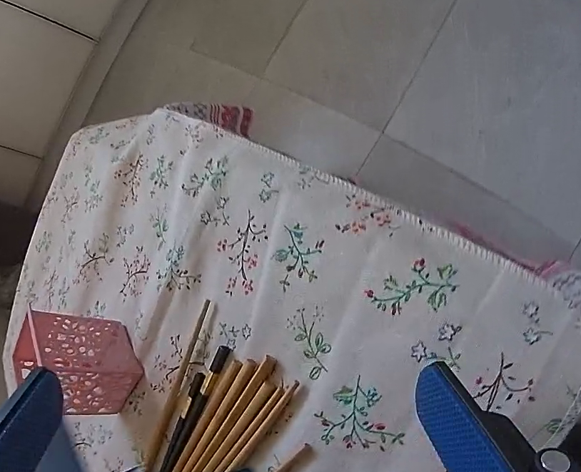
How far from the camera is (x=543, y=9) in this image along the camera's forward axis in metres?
0.459

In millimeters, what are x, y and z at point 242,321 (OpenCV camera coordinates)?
(-34, 61, 310)

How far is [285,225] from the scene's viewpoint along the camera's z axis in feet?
0.991

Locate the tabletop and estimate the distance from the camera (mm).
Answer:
[390,347], 237 mm

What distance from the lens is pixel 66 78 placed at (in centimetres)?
114.1

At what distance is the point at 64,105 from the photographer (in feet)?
3.877

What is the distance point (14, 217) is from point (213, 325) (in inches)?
40.83

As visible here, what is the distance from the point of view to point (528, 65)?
46.8 cm

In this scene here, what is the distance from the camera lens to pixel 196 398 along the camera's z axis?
317 mm

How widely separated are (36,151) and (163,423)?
1177mm

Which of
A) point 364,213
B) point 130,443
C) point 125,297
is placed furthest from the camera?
point 125,297

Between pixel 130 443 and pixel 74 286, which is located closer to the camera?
pixel 130 443

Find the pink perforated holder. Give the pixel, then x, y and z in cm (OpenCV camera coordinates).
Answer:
[77,359], at (-17.9, 10.5, 33.1)

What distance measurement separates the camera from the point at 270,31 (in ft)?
2.587

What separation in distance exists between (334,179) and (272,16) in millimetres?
633

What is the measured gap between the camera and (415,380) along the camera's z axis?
22.3cm

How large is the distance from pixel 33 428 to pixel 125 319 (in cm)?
34.7

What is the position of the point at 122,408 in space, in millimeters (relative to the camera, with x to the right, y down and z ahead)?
(-162, 170, 384)

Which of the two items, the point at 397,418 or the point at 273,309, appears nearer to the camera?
the point at 397,418
